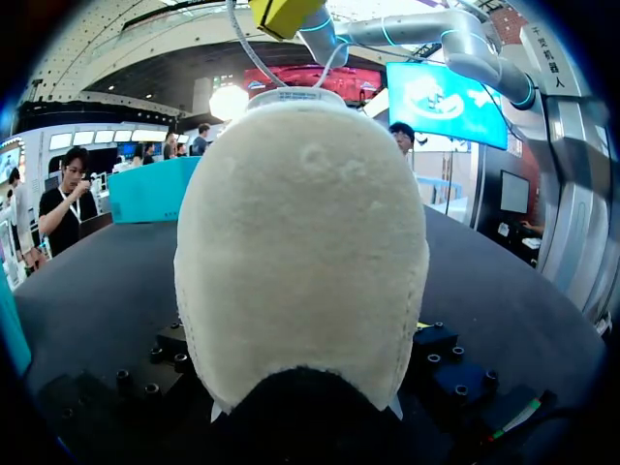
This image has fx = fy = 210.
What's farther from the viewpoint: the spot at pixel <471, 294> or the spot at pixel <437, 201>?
spot at pixel <437, 201>
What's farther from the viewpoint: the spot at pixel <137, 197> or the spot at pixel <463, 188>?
spot at pixel <463, 188>
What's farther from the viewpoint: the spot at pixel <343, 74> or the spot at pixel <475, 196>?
spot at pixel <343, 74>
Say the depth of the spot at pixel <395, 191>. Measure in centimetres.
5
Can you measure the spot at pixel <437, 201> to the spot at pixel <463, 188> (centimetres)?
59
